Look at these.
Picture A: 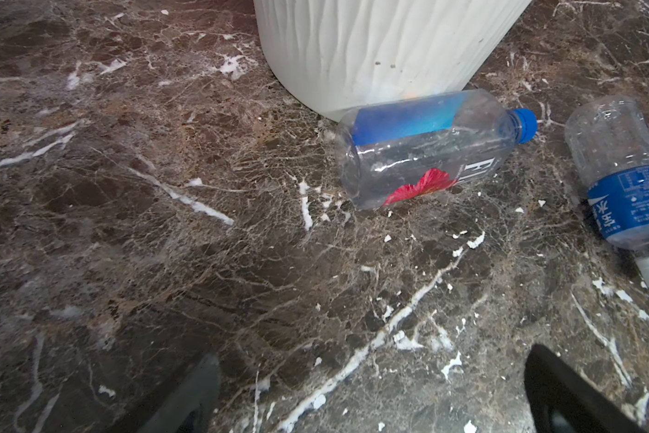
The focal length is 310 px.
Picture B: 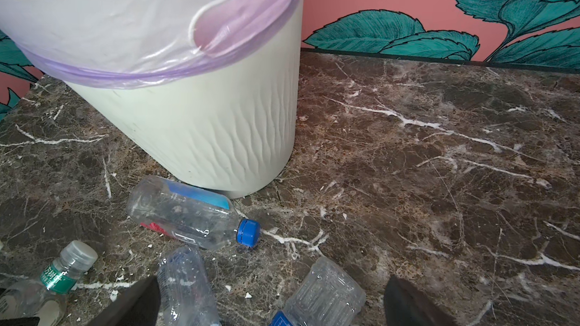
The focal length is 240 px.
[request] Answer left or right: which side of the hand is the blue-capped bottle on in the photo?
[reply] Left
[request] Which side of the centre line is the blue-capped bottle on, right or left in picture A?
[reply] Right
